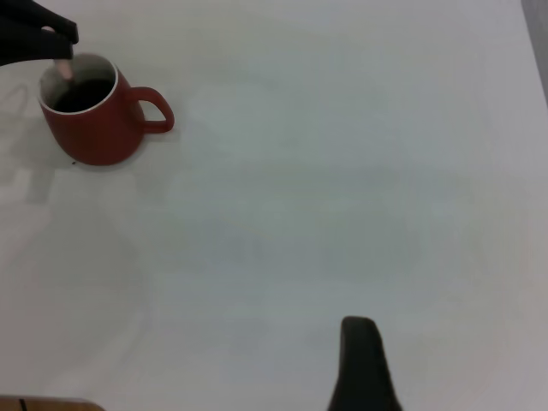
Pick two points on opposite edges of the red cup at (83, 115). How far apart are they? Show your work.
Actual size ≈ 9.2 cm
Endpoints: (54, 135), (129, 86)
Size in pixels = √((129 - 54)² + (135 - 86)²) = 90 px
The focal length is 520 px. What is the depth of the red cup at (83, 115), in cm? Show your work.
Distance = focal length × actual size / size in pixels = 520 × 9.2 / 90 = 53.2 cm
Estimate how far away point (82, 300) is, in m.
0.49
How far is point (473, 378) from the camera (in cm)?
45.1
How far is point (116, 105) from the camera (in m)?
0.51
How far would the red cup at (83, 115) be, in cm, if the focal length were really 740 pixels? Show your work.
Distance = focal length × actual size / size in pixels = 740 × 9.2 / 90 = 75.6 cm
